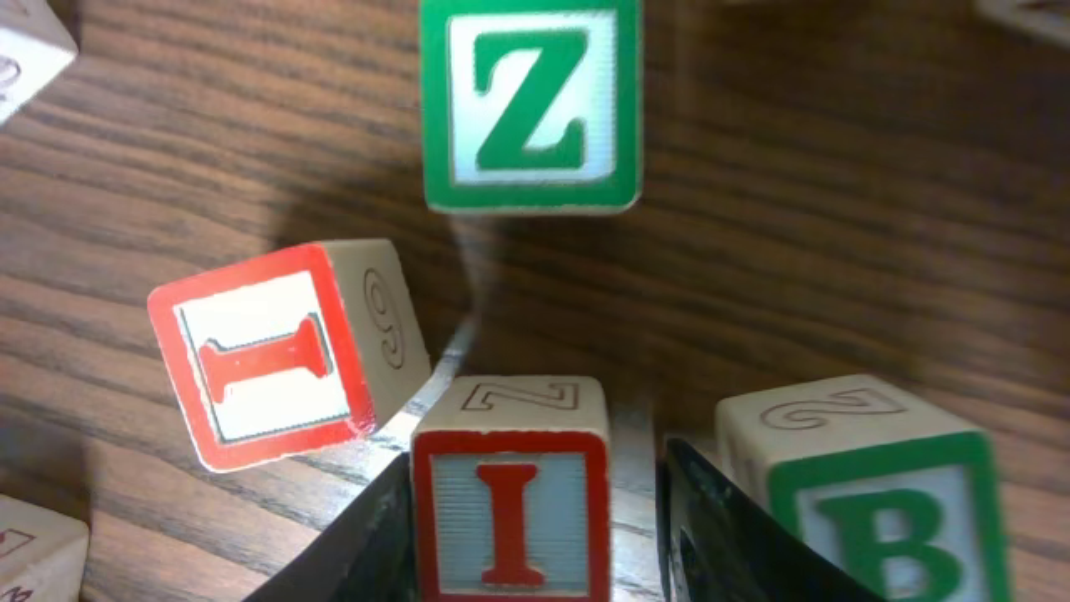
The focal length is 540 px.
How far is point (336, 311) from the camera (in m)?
0.08
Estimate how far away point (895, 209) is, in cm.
9.9
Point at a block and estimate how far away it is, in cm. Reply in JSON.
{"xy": [288, 328], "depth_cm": 8.0}
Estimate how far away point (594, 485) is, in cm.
7.9
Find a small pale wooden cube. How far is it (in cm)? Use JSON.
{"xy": [42, 535], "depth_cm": 11.4}
